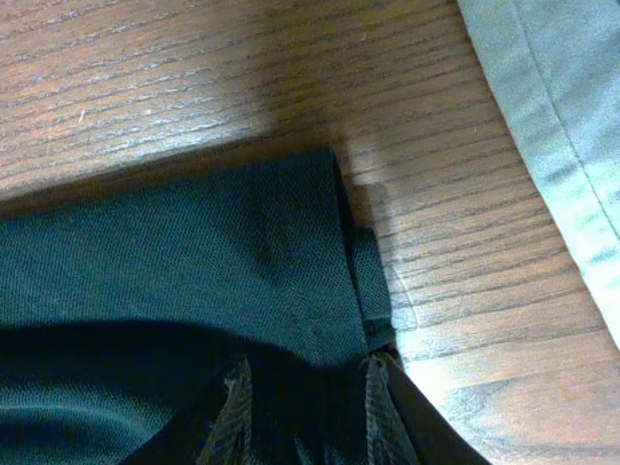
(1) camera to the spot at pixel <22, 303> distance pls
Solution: about 13.4 cm
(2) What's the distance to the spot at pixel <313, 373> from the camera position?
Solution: about 14.1 cm
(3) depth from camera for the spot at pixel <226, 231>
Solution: about 12.2 cm
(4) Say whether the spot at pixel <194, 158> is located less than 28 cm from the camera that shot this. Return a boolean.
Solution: true
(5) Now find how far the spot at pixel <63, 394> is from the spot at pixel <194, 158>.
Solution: about 8.6 cm
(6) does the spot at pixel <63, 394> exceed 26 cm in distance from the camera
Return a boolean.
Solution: false
